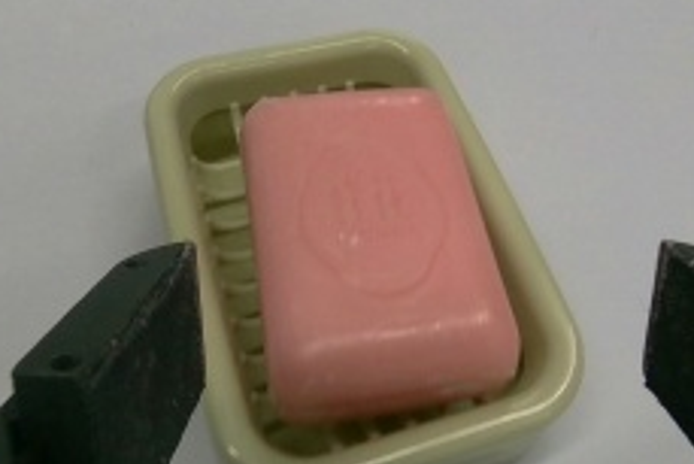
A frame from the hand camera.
Question: Would you say the pink soap bar seen at (x=389, y=319) is wider than 2 centimeters? Reply YES or NO.
Answer: YES

Question: Find the depth of the pink soap bar seen at (x=389, y=319). Roughly is fine. Answer in a sentence.
Answer: The scene depth at the pink soap bar seen at (x=389, y=319) is 14 centimeters.

